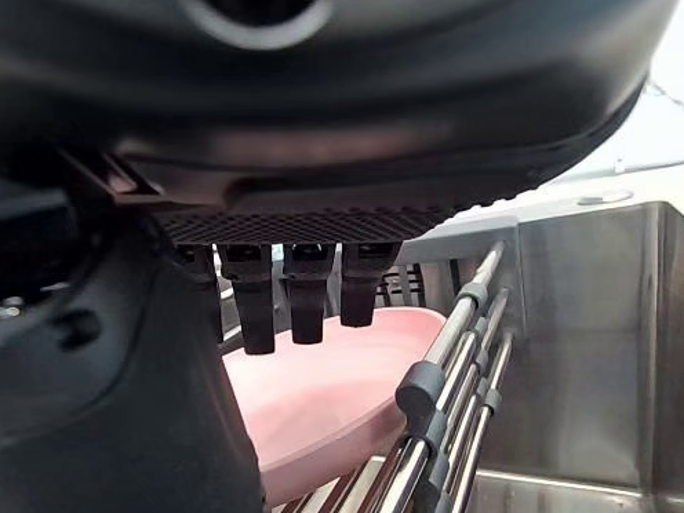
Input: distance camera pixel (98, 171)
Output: ~0.051 m
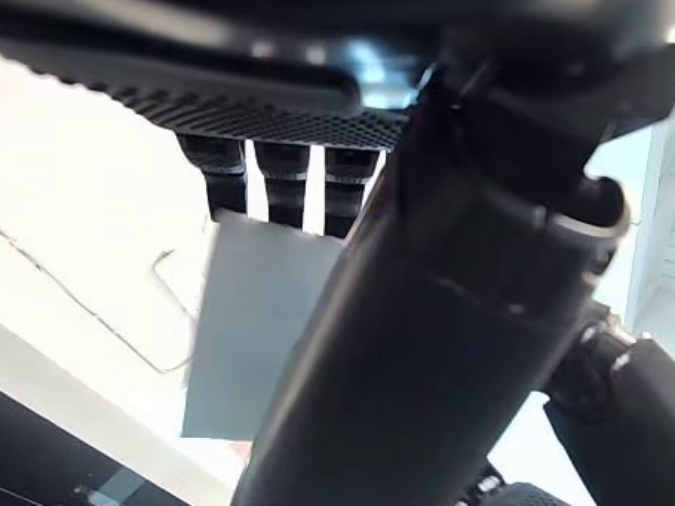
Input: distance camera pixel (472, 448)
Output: ~0.062 m
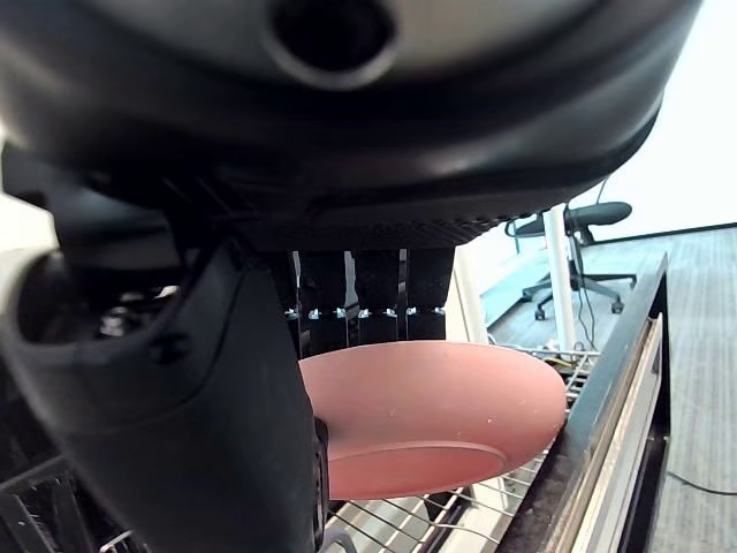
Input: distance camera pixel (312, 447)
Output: ~0.087 m
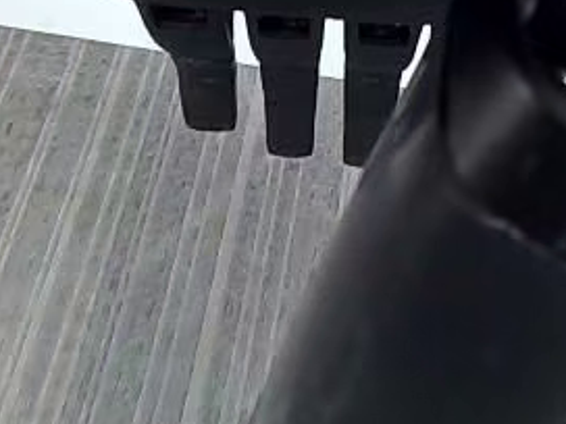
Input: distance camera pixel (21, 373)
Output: ~0.630 m
